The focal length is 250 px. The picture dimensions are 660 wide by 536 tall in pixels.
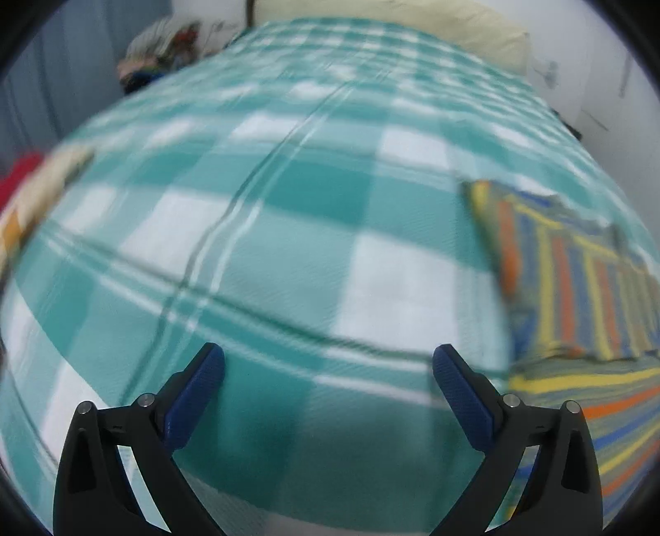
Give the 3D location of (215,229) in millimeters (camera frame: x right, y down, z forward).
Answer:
(-74, -30, 158)

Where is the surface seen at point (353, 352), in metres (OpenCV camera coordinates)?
(0.013, 0.038, 0.117)

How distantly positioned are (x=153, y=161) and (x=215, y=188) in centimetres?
12.7

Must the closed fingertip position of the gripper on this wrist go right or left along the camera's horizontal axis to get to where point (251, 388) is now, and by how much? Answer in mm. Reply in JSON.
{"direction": "left", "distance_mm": 35}

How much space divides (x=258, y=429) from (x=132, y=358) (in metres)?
0.082

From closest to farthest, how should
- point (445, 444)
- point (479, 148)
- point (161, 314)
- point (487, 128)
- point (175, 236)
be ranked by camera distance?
point (445, 444), point (161, 314), point (175, 236), point (479, 148), point (487, 128)

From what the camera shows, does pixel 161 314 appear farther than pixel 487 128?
No

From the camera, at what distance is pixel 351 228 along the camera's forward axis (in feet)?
0.522

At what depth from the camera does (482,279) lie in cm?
14.1

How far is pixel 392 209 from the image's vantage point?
170 mm

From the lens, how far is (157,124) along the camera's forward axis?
29.1 cm

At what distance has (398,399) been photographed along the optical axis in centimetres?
10.5

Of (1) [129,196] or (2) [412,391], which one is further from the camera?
(1) [129,196]

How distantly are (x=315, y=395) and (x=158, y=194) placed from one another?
0.205 metres

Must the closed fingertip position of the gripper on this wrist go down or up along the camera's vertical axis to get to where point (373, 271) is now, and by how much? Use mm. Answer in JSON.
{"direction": "up", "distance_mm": 36}

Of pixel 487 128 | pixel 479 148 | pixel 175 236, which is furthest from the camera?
pixel 487 128

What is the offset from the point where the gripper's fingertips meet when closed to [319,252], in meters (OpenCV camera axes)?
(-0.004, -0.047, 0.018)

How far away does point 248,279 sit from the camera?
13.8cm

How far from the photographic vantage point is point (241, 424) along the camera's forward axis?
0.097m

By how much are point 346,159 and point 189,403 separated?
0.204m

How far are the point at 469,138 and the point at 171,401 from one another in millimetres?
369

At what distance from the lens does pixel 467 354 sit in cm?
11.6

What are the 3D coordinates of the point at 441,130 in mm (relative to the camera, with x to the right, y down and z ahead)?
(142, -177, 257)

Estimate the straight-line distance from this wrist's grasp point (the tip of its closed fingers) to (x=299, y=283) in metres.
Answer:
0.033

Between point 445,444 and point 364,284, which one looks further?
point 364,284

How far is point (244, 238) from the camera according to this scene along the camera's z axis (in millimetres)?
153

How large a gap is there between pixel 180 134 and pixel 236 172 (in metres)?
0.158
